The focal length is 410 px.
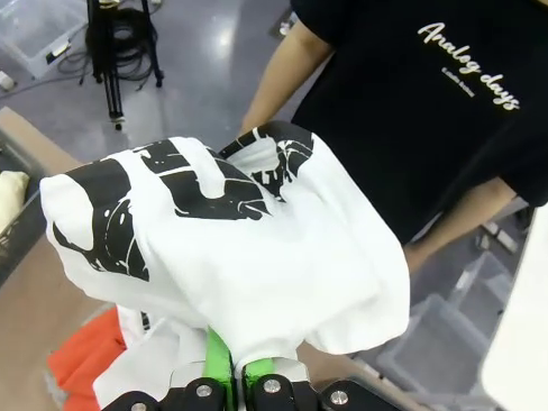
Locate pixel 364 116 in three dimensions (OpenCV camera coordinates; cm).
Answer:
(12.9, -12.9, 56.8)

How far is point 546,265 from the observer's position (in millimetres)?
857

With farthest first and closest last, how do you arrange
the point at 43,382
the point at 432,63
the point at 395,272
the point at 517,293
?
the point at 517,293, the point at 43,382, the point at 432,63, the point at 395,272

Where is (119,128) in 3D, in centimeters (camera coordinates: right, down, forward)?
(-67.5, -34.7, 169.5)

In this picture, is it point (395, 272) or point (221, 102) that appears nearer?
point (395, 272)

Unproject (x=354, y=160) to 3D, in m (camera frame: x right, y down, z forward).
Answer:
(0.126, -0.072, 0.631)

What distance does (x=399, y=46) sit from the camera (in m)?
0.464

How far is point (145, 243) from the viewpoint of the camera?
0.135 m

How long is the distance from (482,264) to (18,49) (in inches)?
95.72

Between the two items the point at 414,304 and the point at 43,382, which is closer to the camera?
the point at 43,382

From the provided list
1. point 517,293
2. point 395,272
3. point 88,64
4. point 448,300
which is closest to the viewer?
point 395,272

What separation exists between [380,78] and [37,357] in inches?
26.46

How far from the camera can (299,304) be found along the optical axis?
13.2cm

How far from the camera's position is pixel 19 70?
172.0cm

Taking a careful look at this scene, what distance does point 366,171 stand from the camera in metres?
0.624

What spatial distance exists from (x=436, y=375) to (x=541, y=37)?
1602 millimetres

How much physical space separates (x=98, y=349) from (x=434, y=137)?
0.543m

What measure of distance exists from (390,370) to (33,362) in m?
1.384

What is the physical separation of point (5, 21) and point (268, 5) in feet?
4.955

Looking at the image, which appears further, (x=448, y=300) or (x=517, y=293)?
(x=448, y=300)

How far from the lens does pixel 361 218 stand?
153 mm

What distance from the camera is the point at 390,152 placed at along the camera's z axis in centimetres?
57.3

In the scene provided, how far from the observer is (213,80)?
6.290ft
